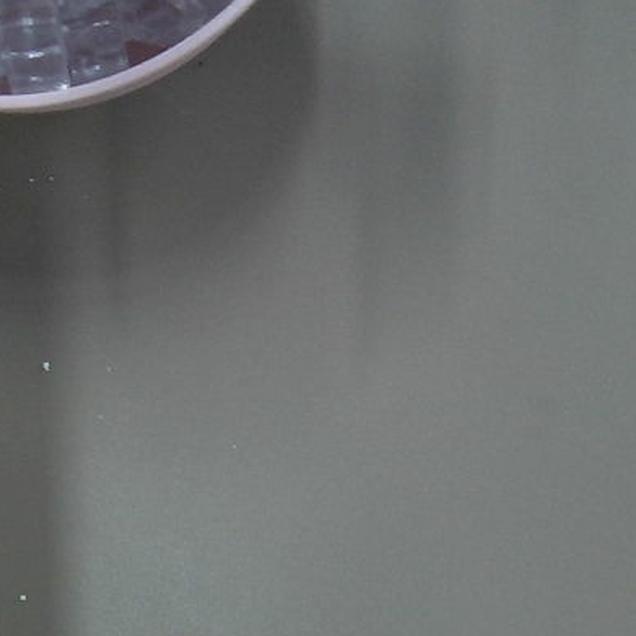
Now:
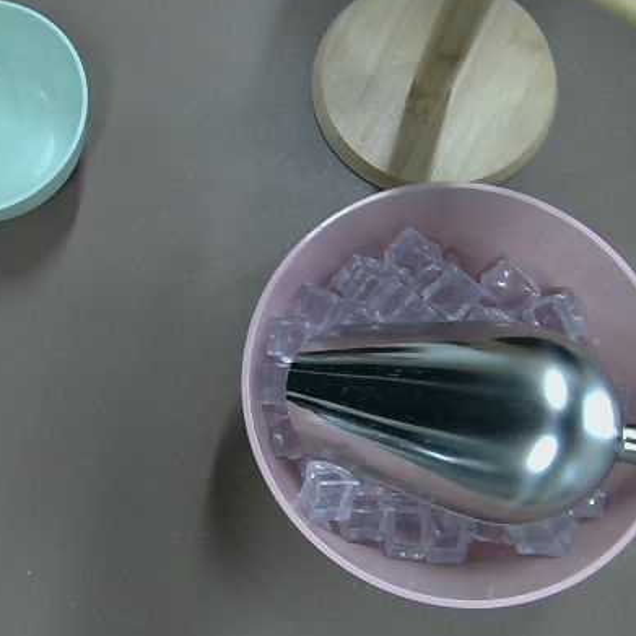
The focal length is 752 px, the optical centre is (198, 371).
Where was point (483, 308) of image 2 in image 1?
out of view
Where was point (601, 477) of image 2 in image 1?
out of view
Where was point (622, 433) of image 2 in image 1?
out of view
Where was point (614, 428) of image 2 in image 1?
out of view
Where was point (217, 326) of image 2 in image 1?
out of view
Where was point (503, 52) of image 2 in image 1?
out of view
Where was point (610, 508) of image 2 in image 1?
out of view
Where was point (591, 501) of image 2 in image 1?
out of view
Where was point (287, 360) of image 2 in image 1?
out of view
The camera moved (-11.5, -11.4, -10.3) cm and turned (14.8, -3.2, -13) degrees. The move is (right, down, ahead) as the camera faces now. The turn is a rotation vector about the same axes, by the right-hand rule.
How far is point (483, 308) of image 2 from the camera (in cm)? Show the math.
In image 1: out of view, so can't triangulate
Depth by eye ≈ 39.1 cm
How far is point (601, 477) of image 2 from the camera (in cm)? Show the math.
In image 1: out of view, so can't triangulate
Depth by eye ≈ 33.2 cm
